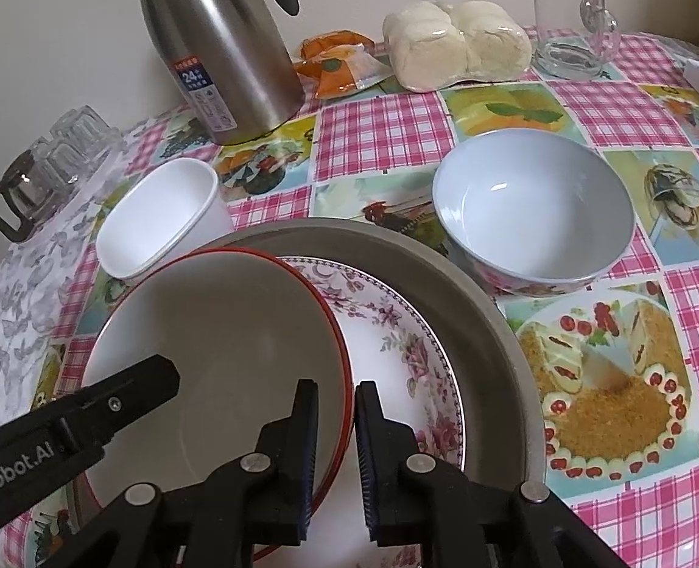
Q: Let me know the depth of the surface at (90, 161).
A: 45.3 cm
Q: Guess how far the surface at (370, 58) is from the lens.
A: 35.0 cm
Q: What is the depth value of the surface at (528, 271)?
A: 20.1 cm
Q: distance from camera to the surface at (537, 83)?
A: 31.3 cm
